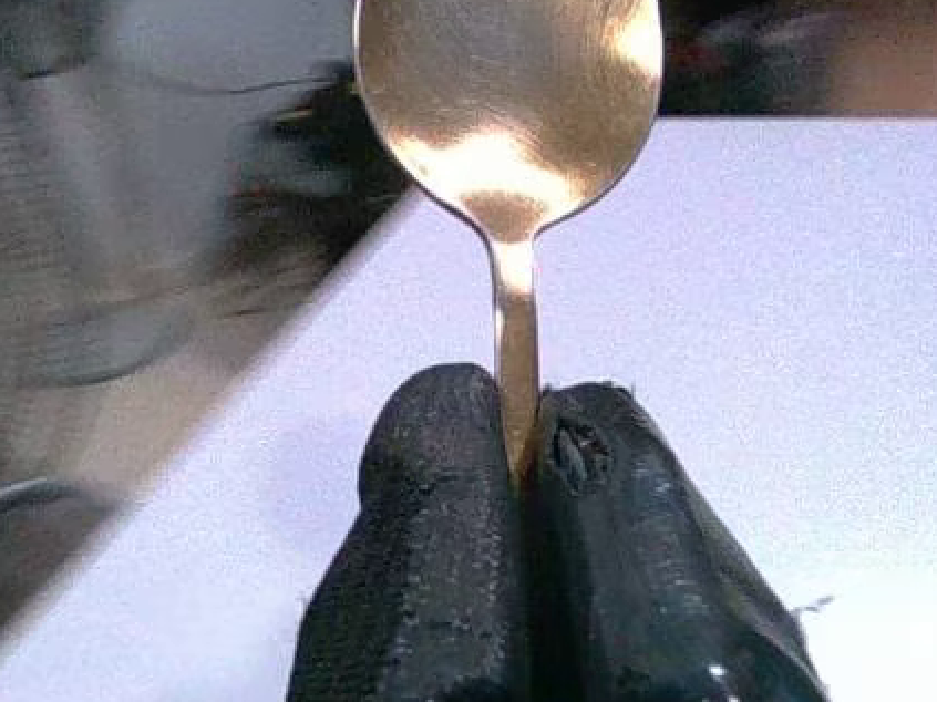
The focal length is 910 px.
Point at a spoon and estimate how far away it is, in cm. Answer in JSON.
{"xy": [503, 29], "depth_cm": 11.7}
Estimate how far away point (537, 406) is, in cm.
9.7
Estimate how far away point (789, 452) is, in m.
0.374
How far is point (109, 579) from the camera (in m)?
0.346
